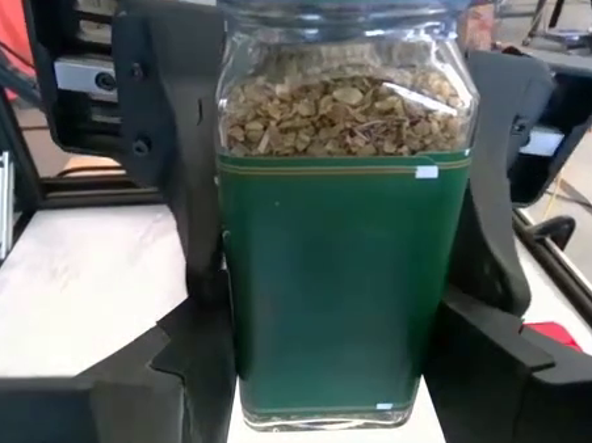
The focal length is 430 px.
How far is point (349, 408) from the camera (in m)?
0.10
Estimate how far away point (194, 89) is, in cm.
12.7
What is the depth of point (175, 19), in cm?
12.4
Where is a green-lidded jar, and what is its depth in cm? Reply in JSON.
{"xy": [347, 92], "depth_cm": 6.6}
